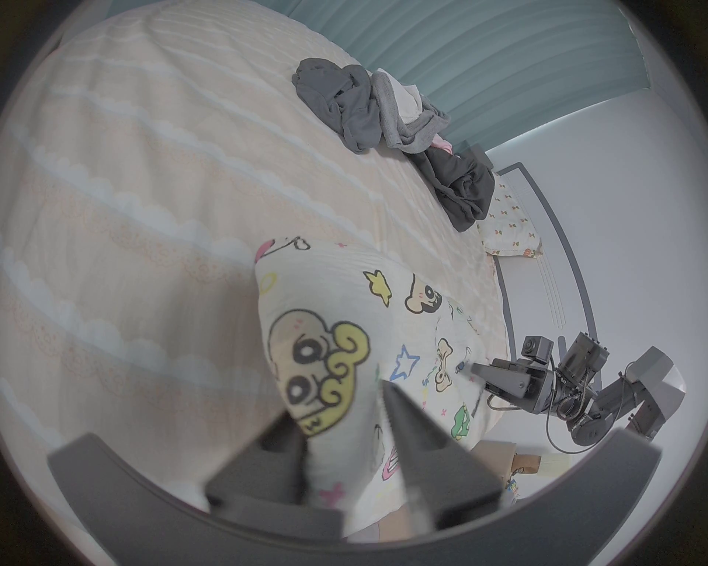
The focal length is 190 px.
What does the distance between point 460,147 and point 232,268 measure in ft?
6.184

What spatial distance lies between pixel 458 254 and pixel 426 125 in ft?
1.031

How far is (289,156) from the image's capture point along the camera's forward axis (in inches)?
6.54

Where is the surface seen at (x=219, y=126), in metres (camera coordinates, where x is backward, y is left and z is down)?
(-0.119, 0.121, -0.141)

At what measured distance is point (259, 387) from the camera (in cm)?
10.2

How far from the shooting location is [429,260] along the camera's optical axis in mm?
307

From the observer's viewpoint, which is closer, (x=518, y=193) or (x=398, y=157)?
(x=398, y=157)

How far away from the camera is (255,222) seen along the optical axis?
0.129m

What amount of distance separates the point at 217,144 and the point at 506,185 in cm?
148.1

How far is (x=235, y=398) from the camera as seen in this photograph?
0.298 ft

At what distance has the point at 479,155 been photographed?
116.4 centimetres

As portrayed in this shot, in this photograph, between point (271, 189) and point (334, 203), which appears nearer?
point (271, 189)

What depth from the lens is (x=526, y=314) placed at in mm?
765

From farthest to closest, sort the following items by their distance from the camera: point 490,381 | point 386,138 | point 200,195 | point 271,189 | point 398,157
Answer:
1. point 398,157
2. point 386,138
3. point 490,381
4. point 271,189
5. point 200,195

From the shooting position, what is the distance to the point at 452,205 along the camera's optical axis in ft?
1.567

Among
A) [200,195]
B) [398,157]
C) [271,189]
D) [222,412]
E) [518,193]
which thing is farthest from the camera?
[518,193]

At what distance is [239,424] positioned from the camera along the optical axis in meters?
0.087

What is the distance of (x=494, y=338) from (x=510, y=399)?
18.13 inches

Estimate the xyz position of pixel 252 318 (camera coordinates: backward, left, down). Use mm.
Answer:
(-112, 64, 23)

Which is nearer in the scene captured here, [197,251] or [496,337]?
[197,251]

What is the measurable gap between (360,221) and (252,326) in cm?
15.7

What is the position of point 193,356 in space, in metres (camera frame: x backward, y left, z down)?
(-0.082, 0.088, 0.041)

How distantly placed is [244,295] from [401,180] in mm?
342
